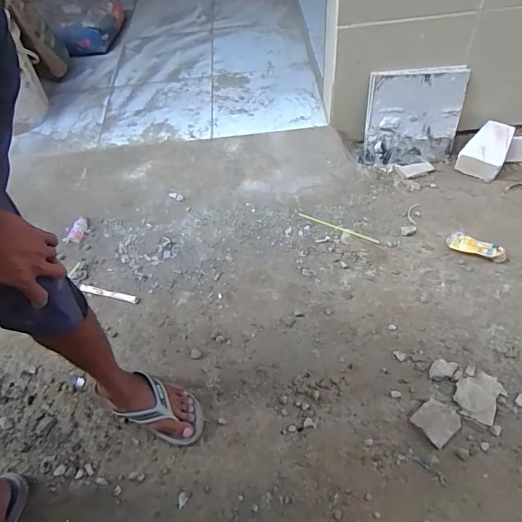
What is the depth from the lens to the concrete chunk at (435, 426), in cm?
90.2
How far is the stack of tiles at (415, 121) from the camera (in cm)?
135.3
